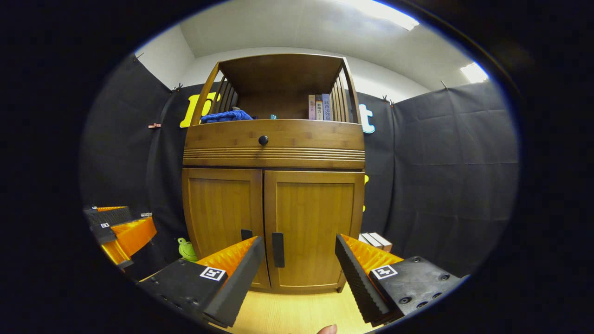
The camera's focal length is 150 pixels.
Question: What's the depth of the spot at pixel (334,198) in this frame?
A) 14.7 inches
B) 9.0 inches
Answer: A

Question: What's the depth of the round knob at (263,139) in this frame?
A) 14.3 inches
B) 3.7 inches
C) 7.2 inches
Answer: A

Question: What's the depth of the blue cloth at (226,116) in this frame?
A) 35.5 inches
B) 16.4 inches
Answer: B

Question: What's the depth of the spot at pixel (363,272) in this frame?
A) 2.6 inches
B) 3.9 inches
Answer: A

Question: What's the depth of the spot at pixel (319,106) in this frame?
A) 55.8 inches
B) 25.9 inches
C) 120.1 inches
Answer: B

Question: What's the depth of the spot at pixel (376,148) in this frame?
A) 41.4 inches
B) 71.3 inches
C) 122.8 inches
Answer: A

